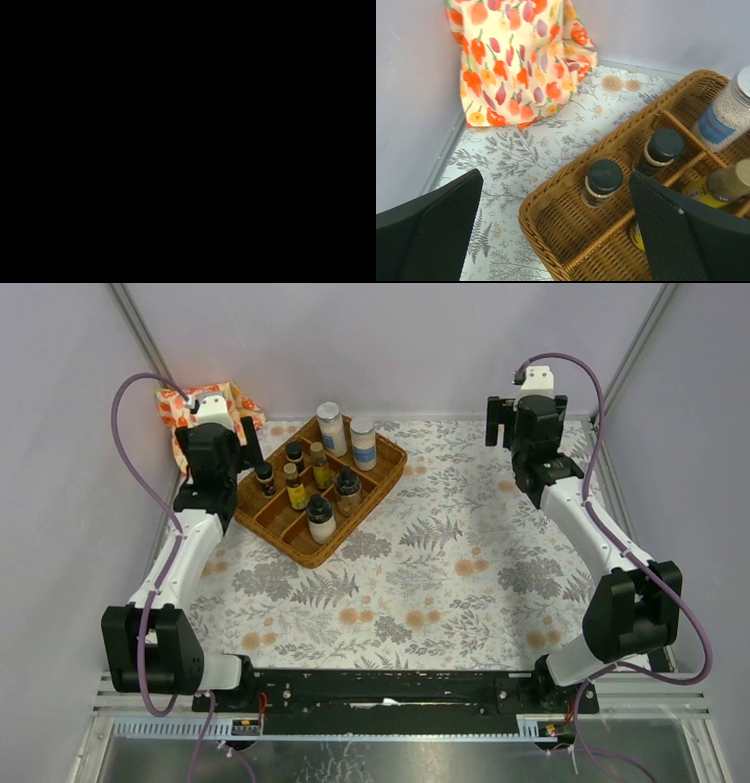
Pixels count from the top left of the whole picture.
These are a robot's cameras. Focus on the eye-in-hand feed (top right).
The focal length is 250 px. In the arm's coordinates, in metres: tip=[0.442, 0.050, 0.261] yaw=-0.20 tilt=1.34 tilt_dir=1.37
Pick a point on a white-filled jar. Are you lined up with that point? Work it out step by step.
White-filled jar: at (741, 105)
Where the gripper would land if lowered straight down: (564, 231)
Gap right in the picture ≈ 0.215 m
Gap up in the picture ≈ 0.123 m
Picture right, in the arm's axes = (cos(yaw), sin(yaw)) = (cos(-0.20), sin(-0.20)) = (0.980, -0.199)
Picture up, in the arm's axes = (-sin(yaw), cos(yaw)) = (0.199, 0.980)
Move = gap right × picture right + gap up × picture up = 0.215 × (0.980, -0.199) + 0.123 × (0.199, 0.980) = (0.235, 0.078) m
New position = tip + move = (0.442, 0.050) + (0.235, 0.078) = (0.677, 0.128) m
Distance to move = √(0.235² + 0.078²) = 0.248 m
Lined up (within 0.02 m)? 0.248 ≥ 0.02, so no
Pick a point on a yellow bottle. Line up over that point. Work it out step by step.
Yellow bottle: at (729, 182)
Where the gripper would land if lowered straight down: (564, 231)
Gap right in the picture ≈ 0.169 m
Gap up in the picture ≈ 0.027 m
Picture right, in the arm's axes = (cos(yaw), sin(yaw)) = (cos(-0.20), sin(-0.20)) = (0.980, -0.199)
Picture up, in the arm's axes = (-sin(yaw), cos(yaw)) = (0.199, 0.980)
Move = gap right × picture right + gap up × picture up = 0.169 × (0.980, -0.199) + 0.027 × (0.199, 0.980) = (0.171, -0.007) m
New position = tip + move = (0.442, 0.050) + (0.171, -0.007) = (0.613, 0.043) m
Distance to move = √(0.171² + (-0.007)²) = 0.171 m
Already lined up (within 0.02 m)? 0.171 ≥ 0.02, so no
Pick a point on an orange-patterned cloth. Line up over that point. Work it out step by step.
Orange-patterned cloth: at (522, 59)
Where the gripper would land if lowered straight down: (564, 231)
Gap right in the picture ≈ -0.060 m
Gap up in the picture ≈ 0.242 m
Picture right, in the arm's axes = (cos(yaw), sin(yaw)) = (cos(-0.20), sin(-0.20)) = (0.980, -0.199)
Picture up, in the arm's axes = (-sin(yaw), cos(yaw)) = (0.199, 0.980)
Move = gap right × picture right + gap up × picture up = -0.060 × (0.980, -0.199) + 0.242 × (0.199, 0.980) = (-0.011, 0.249) m
New position = tip + move = (0.442, 0.050) + (-0.011, 0.249) = (0.431, 0.299) m
Distance to move = √((-0.011)² + 0.249²) = 0.249 m
Already lined up (within 0.02 m)? 0.249 ≥ 0.02, so no
